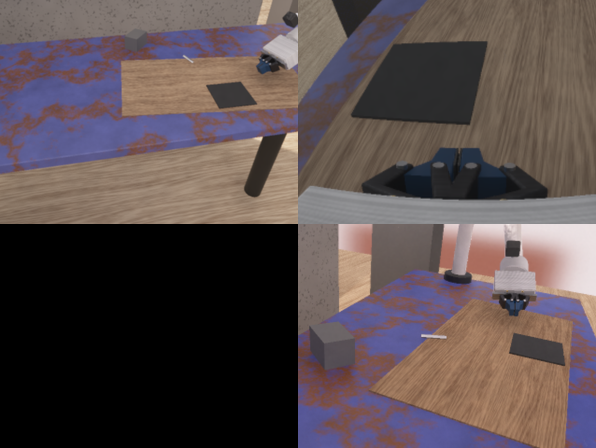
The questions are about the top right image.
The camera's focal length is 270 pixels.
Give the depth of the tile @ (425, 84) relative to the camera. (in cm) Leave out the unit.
22.3
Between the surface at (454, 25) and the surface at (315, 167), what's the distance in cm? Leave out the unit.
20.3
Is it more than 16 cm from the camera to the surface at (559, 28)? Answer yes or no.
yes
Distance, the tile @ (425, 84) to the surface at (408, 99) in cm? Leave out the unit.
2.1
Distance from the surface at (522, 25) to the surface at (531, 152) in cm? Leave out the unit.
15.7
